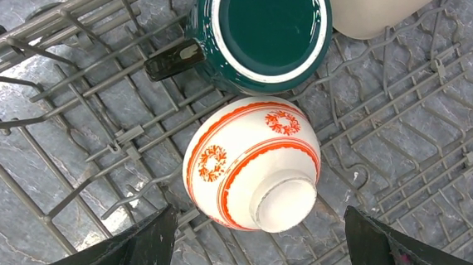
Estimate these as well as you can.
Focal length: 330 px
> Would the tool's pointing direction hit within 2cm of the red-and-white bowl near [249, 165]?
No.
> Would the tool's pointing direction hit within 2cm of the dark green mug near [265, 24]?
No.
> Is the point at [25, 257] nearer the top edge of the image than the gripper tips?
No.
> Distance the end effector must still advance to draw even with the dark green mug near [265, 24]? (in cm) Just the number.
10.3
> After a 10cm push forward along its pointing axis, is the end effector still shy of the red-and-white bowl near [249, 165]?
No.
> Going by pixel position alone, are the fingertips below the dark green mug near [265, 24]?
Yes.
